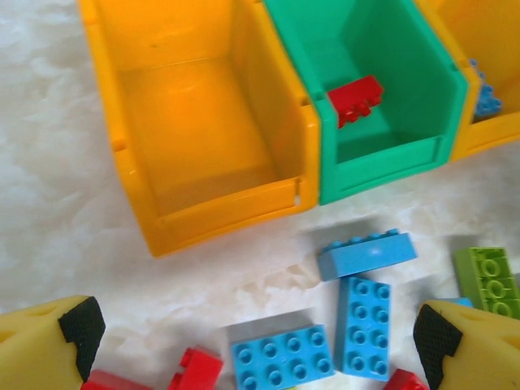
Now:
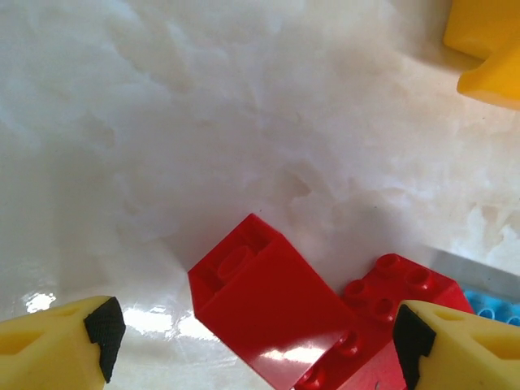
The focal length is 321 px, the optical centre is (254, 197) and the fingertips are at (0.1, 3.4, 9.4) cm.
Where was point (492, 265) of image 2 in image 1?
[273, 314]
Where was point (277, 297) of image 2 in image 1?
out of view
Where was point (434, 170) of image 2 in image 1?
[197, 285]
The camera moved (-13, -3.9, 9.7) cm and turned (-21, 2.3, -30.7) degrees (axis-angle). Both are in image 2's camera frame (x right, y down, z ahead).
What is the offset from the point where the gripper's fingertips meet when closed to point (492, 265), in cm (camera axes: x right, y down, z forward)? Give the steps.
Same point in image 1: (273, 314)
Lens distortion: small
With the camera's turn undone = (273, 314) rotated by (21, -2.3, 30.7) degrees = (231, 187)
Parallax in x = 231 - 492 = -261 px
Pixels from centre = 231 - 254 = -23 px
Depth = (focal length * move right - pixels from centre * move ahead) / parallax = (321 * (-13) - (-23) * 9.7) / (-261) = (-4173 - (-223.1)) / (-261) = -3949.9 / (-261) = 15.1 cm
Right of the camera ≈ 11.4 cm
Down from the camera ≈ 3.2 cm
Offset = (right, down, depth) - fingertips = (11.4, 3.2, 15.1) - (0.1, 3.4, 9.4) = (11.3, -0.2, 5.7) cm
Is that point where the fingertips would close? no
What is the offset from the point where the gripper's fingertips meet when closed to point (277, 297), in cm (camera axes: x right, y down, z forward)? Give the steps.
Same point in image 1: out of view, so can't triangulate
Depth by eye ≈ 8.7 cm
Right of the camera = (x - centre x) * depth / focal length = (277 - 254) * 8.7 / 321 = 0.6 cm
Down from the camera = (y - centre y) * depth / focal length = (297 - 197) * 8.7 / 321 = 2.7 cm
Offset = (right, down, depth) - fingertips = (0.6, 2.7, 8.7) - (0.1, 3.4, 9.4) = (0.5, -0.7, -0.7) cm
Is that point where the fingertips would close? yes
